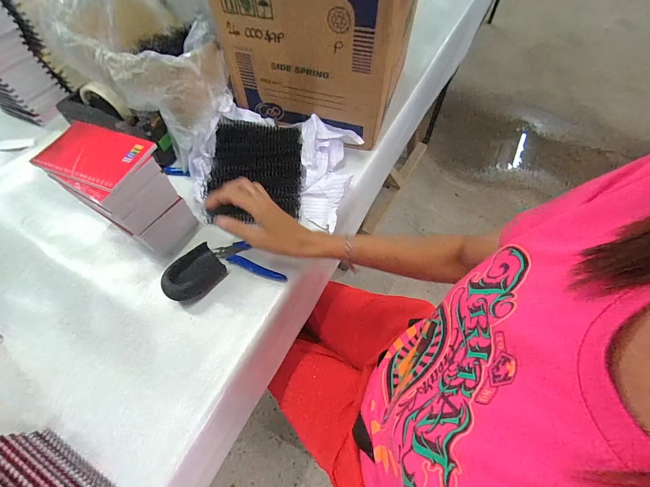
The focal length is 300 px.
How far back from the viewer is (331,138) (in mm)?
529

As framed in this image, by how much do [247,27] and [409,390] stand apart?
1.738ft

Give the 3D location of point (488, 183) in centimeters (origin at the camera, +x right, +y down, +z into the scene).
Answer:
(77.0, -28.5, 143.2)

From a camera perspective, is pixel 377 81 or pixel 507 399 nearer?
pixel 507 399

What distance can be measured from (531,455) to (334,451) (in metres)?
0.396

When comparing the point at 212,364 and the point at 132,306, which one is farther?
the point at 132,306

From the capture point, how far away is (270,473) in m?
0.961

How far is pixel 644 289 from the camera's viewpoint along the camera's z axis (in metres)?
0.160

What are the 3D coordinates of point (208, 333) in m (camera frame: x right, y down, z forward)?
(-0.159, 0.122, 0.413)

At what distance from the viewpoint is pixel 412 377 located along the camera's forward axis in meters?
0.292

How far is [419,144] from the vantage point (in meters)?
1.340

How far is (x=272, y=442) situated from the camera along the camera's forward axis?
1.000 metres

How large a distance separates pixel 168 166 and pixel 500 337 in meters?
0.579

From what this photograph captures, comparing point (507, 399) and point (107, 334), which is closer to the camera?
point (507, 399)

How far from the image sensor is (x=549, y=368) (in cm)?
17.8

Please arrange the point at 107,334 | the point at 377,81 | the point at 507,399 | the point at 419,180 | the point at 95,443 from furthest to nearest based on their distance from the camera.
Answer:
the point at 419,180 > the point at 377,81 > the point at 107,334 > the point at 95,443 > the point at 507,399

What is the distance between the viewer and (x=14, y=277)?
46.1cm

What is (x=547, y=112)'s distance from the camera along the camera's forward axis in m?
1.565

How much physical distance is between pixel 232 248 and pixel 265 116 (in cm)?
27.6

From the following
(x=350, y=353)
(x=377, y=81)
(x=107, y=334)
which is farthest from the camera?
(x=350, y=353)

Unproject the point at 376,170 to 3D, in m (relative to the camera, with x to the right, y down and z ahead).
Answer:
(0.104, -0.149, 0.617)

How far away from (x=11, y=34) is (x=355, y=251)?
0.733 metres

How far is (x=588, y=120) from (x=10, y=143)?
221.9 centimetres
